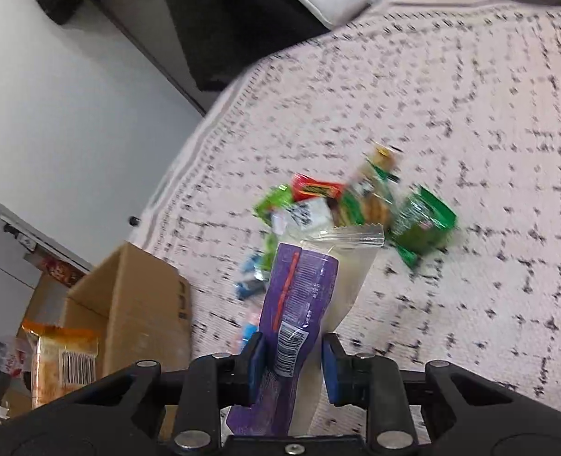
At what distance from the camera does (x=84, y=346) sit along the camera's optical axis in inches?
6.25

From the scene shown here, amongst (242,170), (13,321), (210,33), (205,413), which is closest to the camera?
(205,413)

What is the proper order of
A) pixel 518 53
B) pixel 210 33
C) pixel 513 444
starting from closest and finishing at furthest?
pixel 513 444, pixel 518 53, pixel 210 33

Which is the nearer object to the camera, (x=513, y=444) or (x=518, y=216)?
(x=513, y=444)

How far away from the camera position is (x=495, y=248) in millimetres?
201

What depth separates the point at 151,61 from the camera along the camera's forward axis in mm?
1422

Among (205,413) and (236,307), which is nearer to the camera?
(205,413)

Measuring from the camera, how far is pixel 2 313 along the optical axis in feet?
5.913

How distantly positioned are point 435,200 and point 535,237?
0.077m

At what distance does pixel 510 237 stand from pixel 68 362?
11.13 inches

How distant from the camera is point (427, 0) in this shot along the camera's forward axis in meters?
0.399

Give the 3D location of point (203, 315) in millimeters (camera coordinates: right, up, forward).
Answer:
(-81, -91, 349)

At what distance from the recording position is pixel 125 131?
137.5cm

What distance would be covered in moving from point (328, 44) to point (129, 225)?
1.217 metres

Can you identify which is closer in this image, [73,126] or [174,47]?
[73,126]

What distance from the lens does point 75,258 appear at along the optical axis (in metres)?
1.324

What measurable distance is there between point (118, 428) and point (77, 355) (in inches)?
5.13

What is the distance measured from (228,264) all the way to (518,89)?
0.349 m

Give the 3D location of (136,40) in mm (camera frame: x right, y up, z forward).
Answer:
(-672, 881, 1336)

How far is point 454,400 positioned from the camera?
63 millimetres

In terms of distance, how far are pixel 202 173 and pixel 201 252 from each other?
15.0 centimetres

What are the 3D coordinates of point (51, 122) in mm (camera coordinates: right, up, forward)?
(-917, 442, 1118)

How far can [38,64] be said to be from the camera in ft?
3.375
